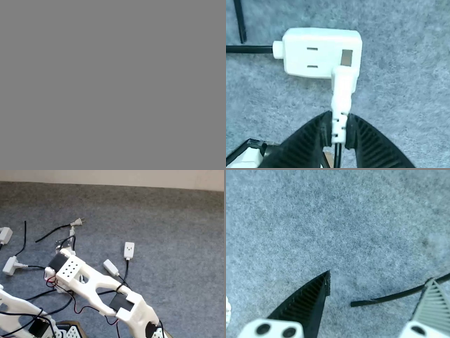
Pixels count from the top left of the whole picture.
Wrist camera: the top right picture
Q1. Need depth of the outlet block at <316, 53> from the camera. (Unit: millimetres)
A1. 137 mm

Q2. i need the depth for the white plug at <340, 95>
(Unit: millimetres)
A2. 130 mm

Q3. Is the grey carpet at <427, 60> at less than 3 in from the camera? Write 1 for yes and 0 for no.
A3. 0

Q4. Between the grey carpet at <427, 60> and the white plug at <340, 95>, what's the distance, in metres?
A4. 0.073 m

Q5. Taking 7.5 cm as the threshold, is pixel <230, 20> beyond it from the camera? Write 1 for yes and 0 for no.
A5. 1

